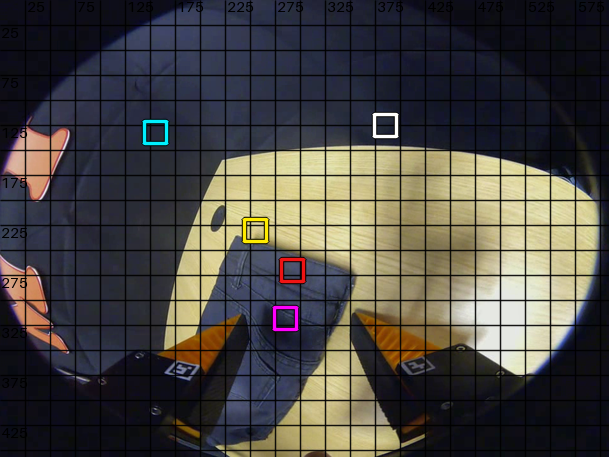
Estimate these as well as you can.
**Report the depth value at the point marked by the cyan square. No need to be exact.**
290 mm

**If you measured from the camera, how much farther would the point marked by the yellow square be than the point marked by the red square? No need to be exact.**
89 mm

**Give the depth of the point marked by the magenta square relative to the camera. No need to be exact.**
152 mm

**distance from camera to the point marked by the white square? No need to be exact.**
485 mm

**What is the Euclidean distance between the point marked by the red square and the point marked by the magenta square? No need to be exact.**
48 mm

